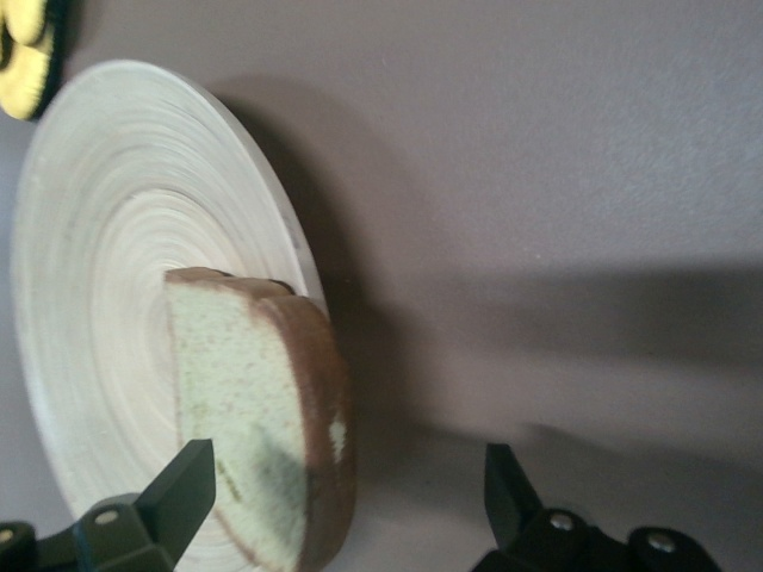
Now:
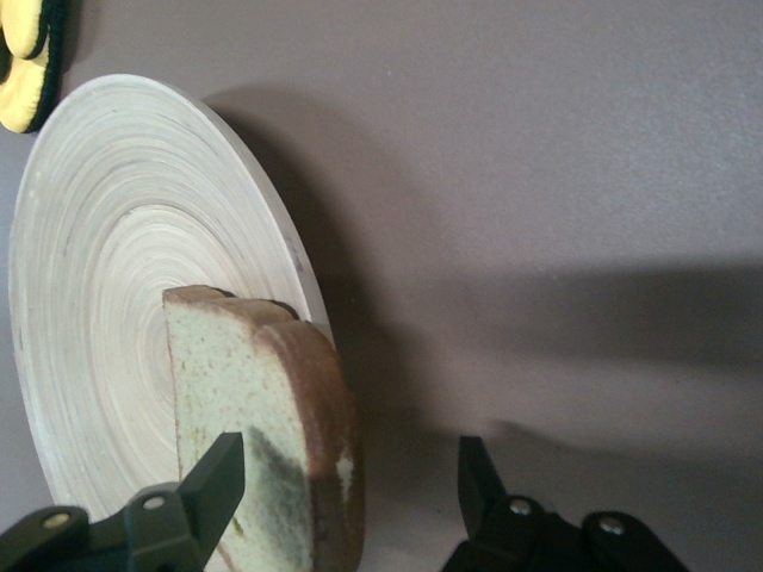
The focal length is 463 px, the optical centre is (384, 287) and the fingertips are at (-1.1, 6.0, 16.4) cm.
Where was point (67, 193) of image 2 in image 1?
[69, 178]
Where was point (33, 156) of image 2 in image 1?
[37, 142]
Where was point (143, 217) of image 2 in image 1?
[145, 201]
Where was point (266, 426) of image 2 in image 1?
[263, 394]
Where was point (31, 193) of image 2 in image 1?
[35, 178]
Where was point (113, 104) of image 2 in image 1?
[116, 90]
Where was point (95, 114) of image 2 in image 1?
[99, 100]
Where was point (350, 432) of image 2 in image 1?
[343, 397]
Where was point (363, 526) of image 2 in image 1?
[354, 487]
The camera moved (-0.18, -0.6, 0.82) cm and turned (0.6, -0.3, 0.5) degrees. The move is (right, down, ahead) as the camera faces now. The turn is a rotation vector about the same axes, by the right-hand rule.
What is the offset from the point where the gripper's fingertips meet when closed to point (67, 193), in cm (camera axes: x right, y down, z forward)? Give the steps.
Same point in image 1: (69, 178)
Lens distortion: small
Without the rotation = (69, 178) rotated by (-0.6, 0.3, -0.5) degrees = (72, 186)
Disparity in y = 186 - 193 = -7 px, too small to triangulate
Depth by eye ≈ 26.9 cm
Right of the camera ≈ -18.7 cm
Down from the camera ≈ -5.6 cm
Offset = (right, down, depth) - fingertips = (-18.7, -5.6, 26.9) - (-1.1, 6.0, 16.4) = (-17.6, -11.6, 10.5) cm
Between the fingers? no
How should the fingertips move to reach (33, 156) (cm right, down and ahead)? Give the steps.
Same point in image 1: (37, 142)
Lens distortion: small
Without the rotation = (37, 142) rotated by (-0.6, 0.3, -0.5) degrees = (41, 151)
Disparity in x = 41 - 33 = 8 px, too small to triangulate
Depth by eye ≈ 26.4 cm
Right of the camera ≈ -20.3 cm
Down from the camera ≈ -7.6 cm
Offset = (right, down, depth) - fingertips = (-20.3, -7.6, 26.4) - (-1.1, 6.0, 16.4) = (-19.2, -13.6, 10.0) cm
Between the fingers? no
